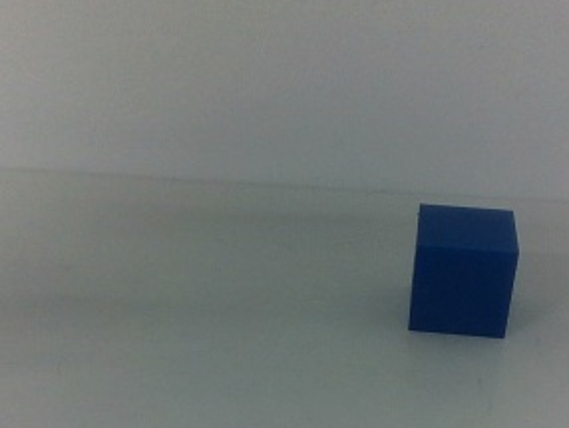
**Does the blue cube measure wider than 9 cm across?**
No.

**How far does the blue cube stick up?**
5.8 cm.

